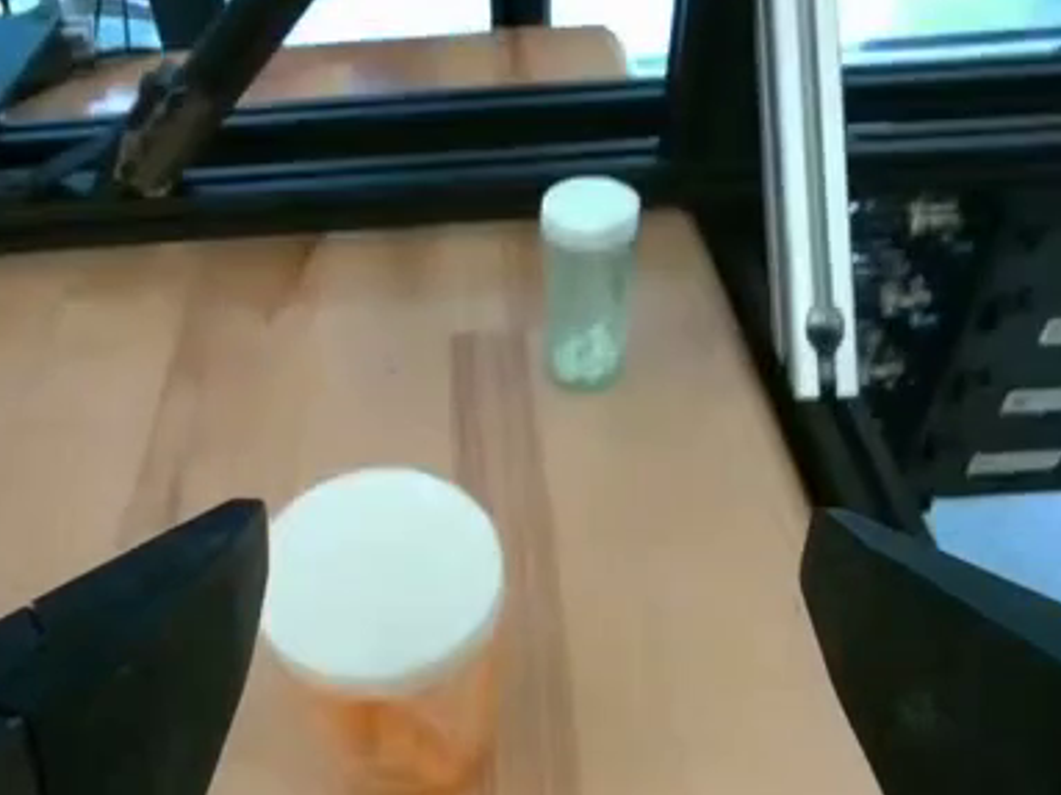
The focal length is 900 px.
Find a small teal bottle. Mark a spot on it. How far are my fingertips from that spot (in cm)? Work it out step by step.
Where the fingertips would meet: at (540, 549), depth: about 11.0 cm
Small teal bottle: at (585, 281), depth: about 25.3 cm
Ahead = object depth - fingertip depth = 25.3 - 11.0 = 14.3 cm
Right of the fingertips: about 2.6 cm
Down from the fingertips: about -5.0 cm
Straight-line distance = sqrt(ahead^2 + right^2 + down^2) = sqrt(14.3^2 + 2.6^2 + (-5.0)^2) = 15.4 cm
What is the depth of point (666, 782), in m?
0.195
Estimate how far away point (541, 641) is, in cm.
22.1
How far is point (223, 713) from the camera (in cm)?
9.3
